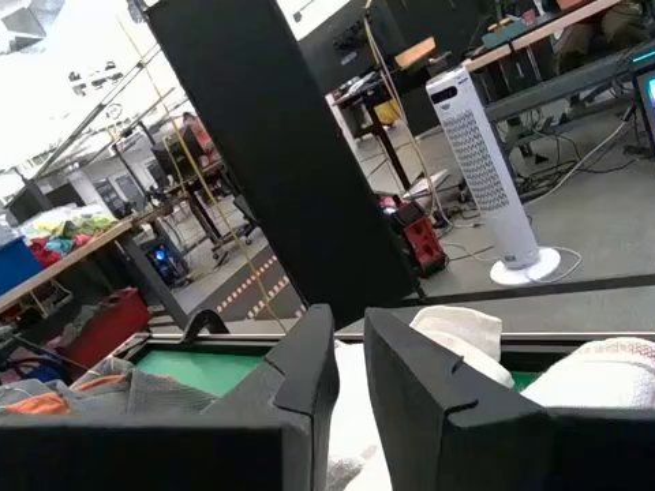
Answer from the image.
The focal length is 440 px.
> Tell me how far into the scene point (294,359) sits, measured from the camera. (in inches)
3.0 inches
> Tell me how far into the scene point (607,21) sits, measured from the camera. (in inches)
105.0 inches
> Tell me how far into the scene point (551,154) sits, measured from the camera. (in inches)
128.9 inches
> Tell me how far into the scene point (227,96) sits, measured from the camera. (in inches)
79.6 inches
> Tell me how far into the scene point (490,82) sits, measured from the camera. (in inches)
113.6 inches
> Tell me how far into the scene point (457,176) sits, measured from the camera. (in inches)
138.1 inches
